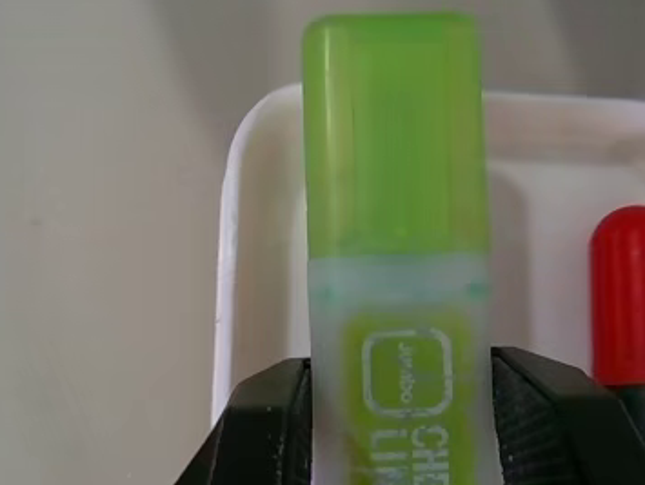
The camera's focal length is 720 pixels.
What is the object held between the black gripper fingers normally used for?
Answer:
Highlighting text
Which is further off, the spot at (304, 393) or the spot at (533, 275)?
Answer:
The spot at (533, 275).
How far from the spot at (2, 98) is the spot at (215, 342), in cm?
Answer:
7.3 cm.
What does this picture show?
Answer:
A black gripper holds a highlighter with a green cap over a white tray, with a red-tipped object at the right edge.
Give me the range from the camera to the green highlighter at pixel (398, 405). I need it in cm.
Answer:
9.0 cm.
